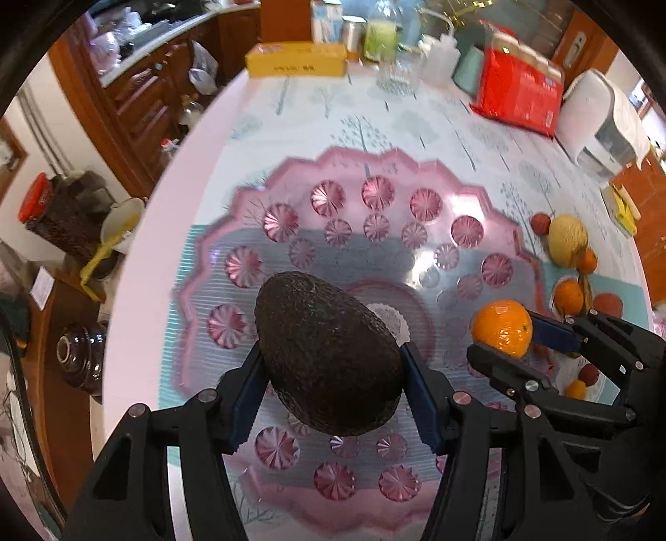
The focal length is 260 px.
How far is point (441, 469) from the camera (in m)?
0.127
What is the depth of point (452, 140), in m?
0.312
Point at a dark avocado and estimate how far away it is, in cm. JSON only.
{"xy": [329, 354], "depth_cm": 8.7}
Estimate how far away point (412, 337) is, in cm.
20.1
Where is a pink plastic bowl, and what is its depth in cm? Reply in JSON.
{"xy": [416, 167], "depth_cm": 18.9}
